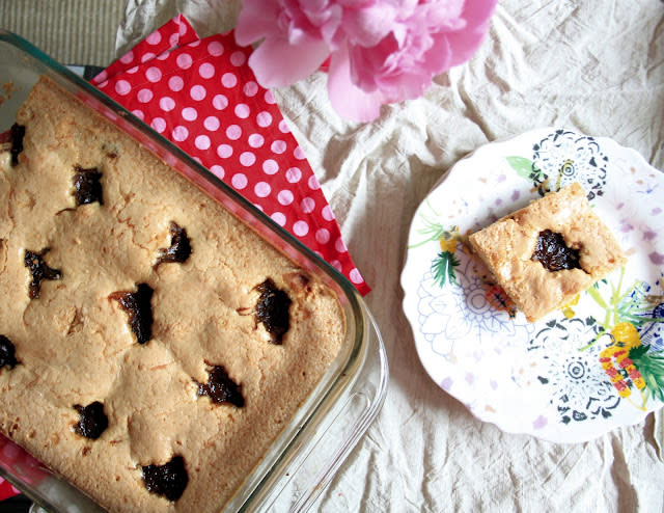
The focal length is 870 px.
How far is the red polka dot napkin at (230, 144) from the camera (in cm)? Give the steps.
Opposite edges: (93, 77), (369, 289)
Real span ≈ 23.1 cm
Span in the image = √((369 − 93)² + (289 − 77)²) = 348 px
Depth = focal length × real span / span in the image = 870 × 23.1 / 348 = 57.8 cm
